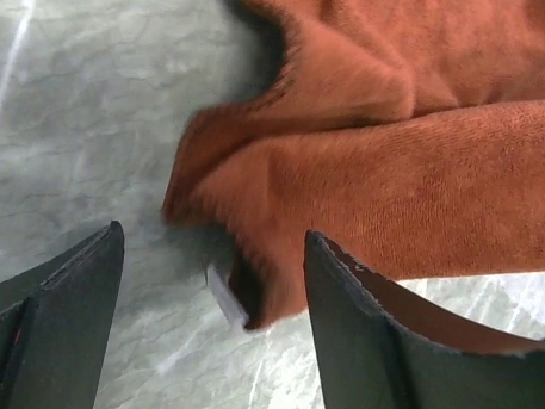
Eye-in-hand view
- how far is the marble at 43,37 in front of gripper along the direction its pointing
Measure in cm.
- 3.2 cm
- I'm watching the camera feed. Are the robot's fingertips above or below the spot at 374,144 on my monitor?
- below
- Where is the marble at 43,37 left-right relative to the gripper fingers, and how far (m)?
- left 0.047 m
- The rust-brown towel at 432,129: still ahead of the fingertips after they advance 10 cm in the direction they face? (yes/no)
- no
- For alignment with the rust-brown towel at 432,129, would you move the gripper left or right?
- right
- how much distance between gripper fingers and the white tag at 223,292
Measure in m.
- 0.036 m
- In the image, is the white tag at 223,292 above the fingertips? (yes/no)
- no
